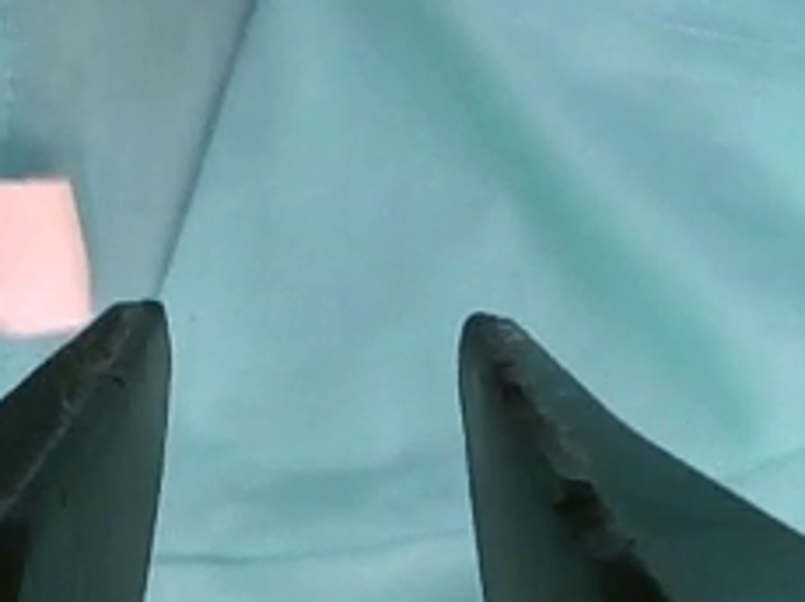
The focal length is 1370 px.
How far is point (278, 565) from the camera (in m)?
0.247
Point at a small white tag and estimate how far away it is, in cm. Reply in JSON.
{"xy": [33, 236], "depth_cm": 21.7}
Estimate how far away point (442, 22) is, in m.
0.216
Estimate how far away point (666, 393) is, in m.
0.243
